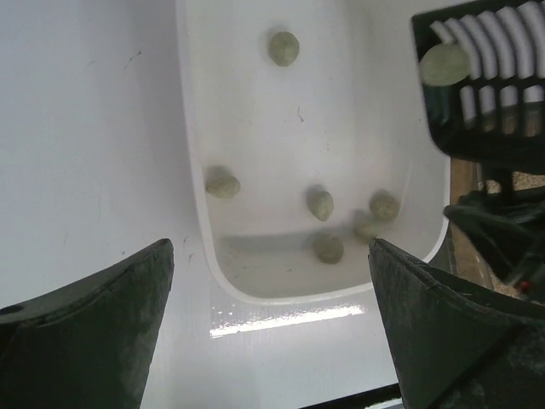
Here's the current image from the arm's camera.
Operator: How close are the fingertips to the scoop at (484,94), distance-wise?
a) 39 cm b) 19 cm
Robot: b)
